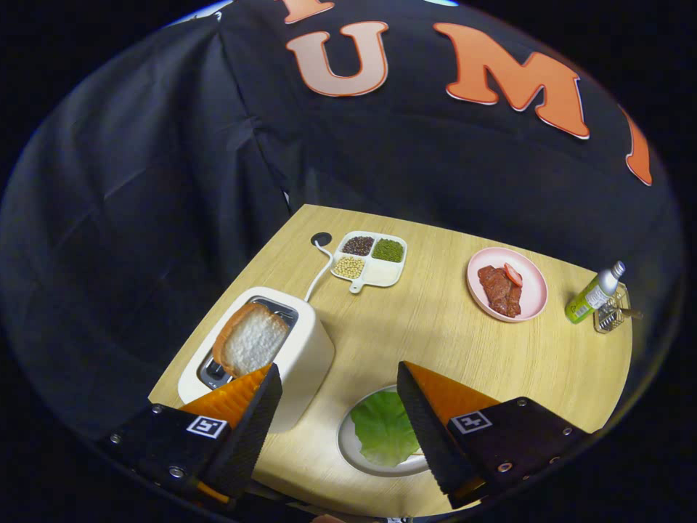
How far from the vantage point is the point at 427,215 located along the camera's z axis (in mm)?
728

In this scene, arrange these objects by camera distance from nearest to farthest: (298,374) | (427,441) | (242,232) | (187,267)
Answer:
(427,441) < (298,374) < (187,267) < (242,232)

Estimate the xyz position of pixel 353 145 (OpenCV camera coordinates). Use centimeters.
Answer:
(1.8, -41.8, 66.8)

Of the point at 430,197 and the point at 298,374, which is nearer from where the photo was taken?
the point at 298,374

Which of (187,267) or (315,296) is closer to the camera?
(315,296)

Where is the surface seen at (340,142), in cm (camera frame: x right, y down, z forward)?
(-2.1, -44.0, 68.1)

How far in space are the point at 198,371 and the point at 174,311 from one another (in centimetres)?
62.4

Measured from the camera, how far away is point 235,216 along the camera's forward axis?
0.822m

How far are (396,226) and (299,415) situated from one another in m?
0.549

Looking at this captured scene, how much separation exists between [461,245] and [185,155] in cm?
93.1

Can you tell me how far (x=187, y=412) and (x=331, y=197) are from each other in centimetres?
93.7

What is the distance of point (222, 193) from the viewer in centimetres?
76.4

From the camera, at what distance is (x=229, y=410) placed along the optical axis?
75 mm

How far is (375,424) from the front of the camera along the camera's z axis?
0.262 meters

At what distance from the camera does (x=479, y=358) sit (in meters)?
0.343

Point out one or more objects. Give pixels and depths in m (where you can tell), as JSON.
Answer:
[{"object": "white plate", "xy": [352, 450]}, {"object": "green leaf", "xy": [384, 427], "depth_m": 0.256}, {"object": "white toaster", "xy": [303, 349], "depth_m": 0.240}, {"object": "small wire rack", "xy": [611, 316]}, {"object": "pink plate", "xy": [535, 294], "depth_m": 0.405}, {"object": "wooden table", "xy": [448, 349], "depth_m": 0.368}]

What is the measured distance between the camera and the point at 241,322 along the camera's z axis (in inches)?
8.62

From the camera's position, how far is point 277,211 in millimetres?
940
